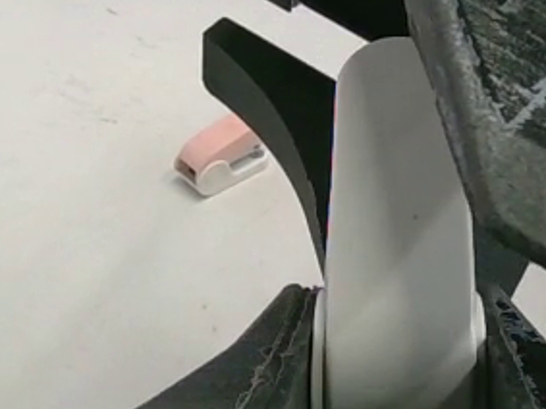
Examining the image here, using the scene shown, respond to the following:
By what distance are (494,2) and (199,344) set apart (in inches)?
13.81

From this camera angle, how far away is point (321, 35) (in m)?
0.665

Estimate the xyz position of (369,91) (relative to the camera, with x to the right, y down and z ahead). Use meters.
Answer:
(0.016, -0.019, 0.124)

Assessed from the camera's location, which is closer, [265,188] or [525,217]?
[525,217]

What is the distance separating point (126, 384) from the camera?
40.1 cm

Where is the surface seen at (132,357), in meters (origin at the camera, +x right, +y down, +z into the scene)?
(-0.072, 0.081, 0.413)

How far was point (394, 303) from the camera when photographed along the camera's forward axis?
109mm

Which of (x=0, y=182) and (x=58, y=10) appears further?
(x=58, y=10)

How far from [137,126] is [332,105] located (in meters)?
0.386

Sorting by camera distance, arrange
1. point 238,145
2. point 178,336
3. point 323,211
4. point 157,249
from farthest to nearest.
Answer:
1. point 238,145
2. point 157,249
3. point 178,336
4. point 323,211

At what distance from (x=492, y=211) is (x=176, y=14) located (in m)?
0.625

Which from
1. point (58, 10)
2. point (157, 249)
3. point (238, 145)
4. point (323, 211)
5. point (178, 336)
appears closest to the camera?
point (323, 211)

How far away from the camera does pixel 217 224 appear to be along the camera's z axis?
1.601 ft

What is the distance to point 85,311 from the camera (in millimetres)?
435

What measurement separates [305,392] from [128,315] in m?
0.332

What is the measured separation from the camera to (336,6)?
20.3 centimetres

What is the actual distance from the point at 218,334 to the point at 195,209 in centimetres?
10.1

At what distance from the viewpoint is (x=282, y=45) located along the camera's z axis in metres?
0.647

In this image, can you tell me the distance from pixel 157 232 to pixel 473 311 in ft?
1.264

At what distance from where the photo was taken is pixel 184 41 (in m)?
0.641

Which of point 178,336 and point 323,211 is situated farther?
point 178,336

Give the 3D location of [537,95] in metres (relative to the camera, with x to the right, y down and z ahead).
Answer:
(0.030, -0.013, 0.083)

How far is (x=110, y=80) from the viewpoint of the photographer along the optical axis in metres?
0.596
